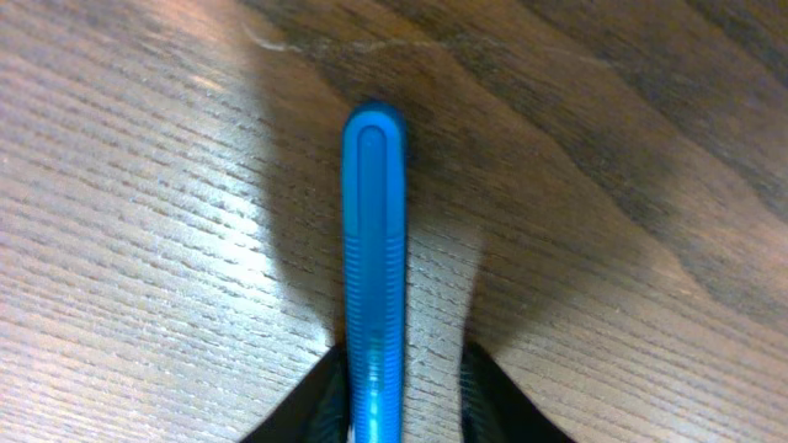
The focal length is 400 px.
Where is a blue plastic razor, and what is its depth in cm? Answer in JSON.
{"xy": [373, 137], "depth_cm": 6.4}
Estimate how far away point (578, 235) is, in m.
0.080
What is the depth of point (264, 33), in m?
0.064
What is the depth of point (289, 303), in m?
0.088
